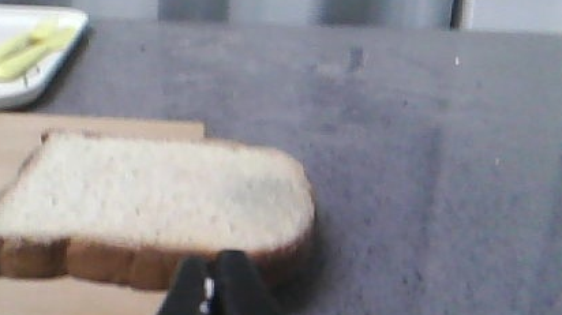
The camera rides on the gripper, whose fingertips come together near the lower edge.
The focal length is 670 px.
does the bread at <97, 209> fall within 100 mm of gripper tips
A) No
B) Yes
A
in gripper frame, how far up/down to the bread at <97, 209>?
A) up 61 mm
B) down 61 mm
B
